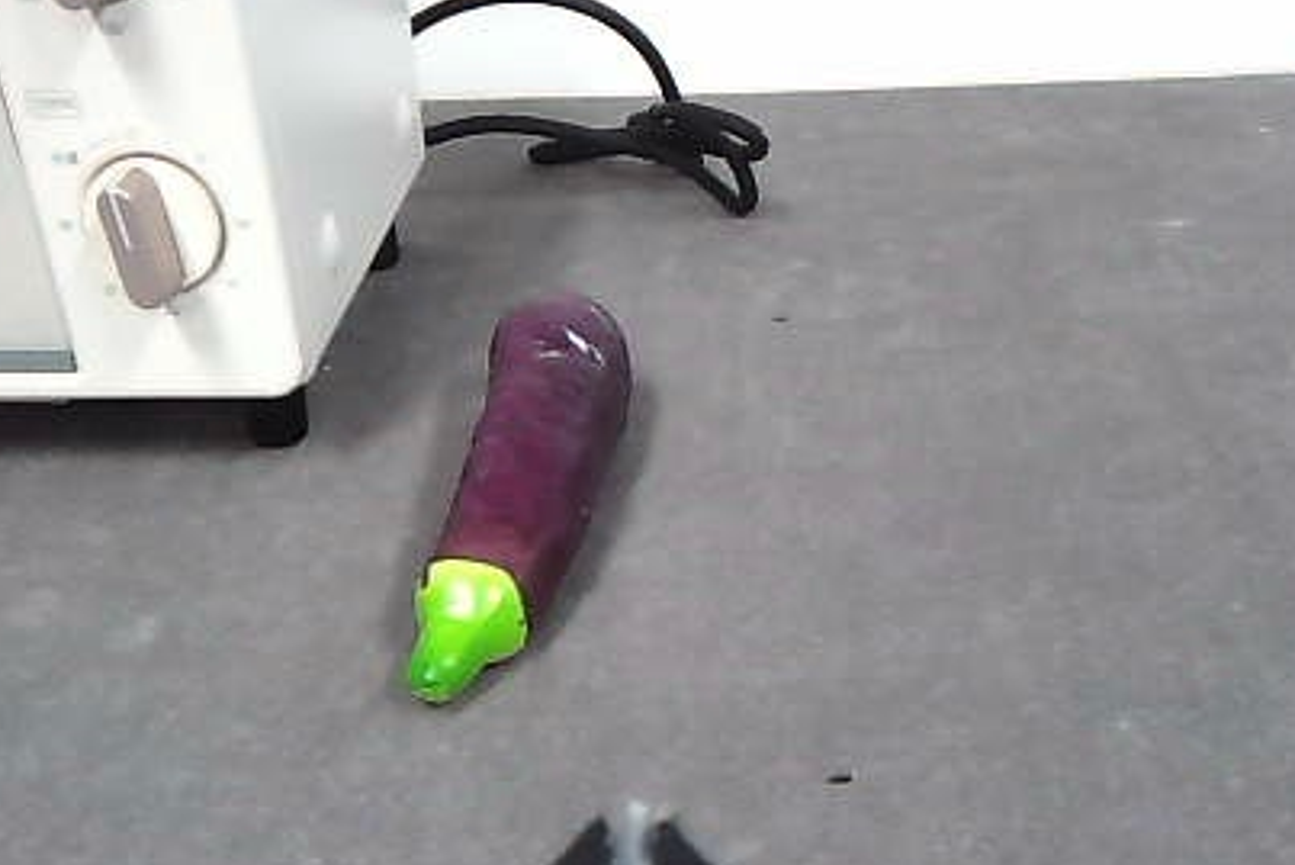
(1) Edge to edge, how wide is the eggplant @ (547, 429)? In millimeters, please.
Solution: about 35 mm
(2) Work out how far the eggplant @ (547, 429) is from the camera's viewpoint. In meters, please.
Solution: about 0.38 m
